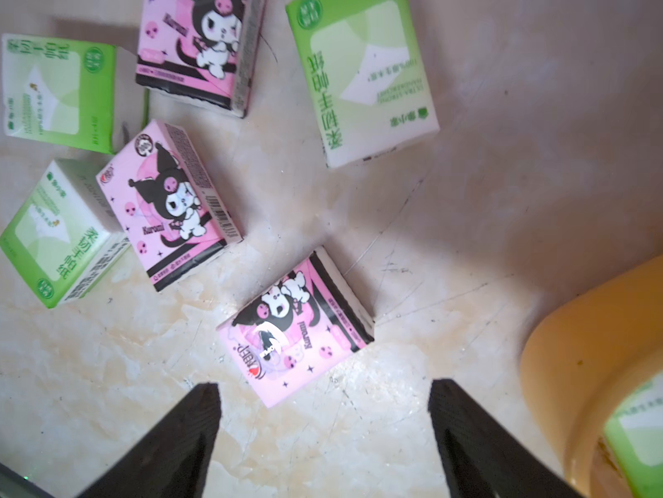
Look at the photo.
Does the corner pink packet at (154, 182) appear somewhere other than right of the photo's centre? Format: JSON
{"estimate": "yes"}
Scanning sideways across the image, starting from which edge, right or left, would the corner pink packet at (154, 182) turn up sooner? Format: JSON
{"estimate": "left"}
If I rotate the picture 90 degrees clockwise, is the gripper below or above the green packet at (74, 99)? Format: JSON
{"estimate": "below"}
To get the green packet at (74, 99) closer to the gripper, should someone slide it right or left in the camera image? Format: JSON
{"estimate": "right"}
